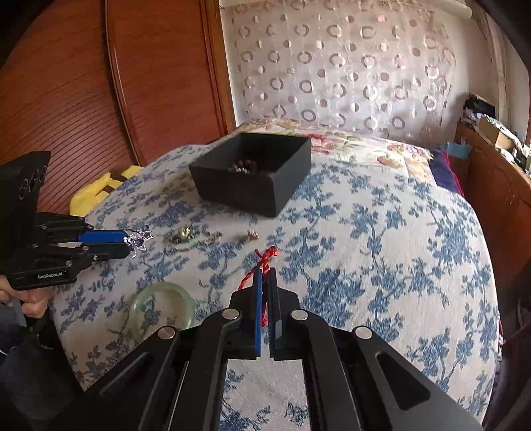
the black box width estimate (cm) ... 15.5
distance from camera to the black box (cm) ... 31.0
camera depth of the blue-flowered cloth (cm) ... 18.8
